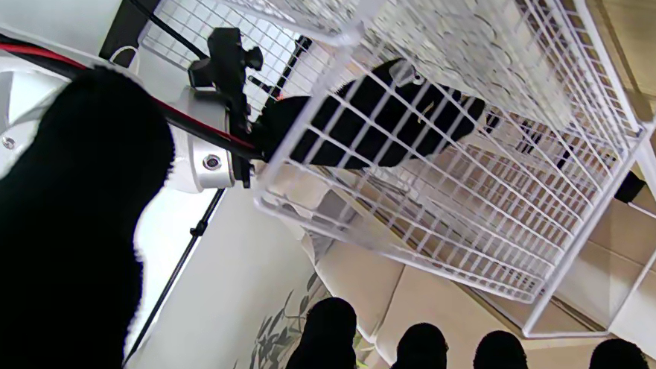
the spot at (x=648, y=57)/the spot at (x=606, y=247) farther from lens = The spot at (x=606, y=247)
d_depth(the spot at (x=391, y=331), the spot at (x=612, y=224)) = 13.9 cm
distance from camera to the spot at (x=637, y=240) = 38.8 cm
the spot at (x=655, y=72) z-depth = 19.3 cm
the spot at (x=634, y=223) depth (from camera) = 39.5 cm
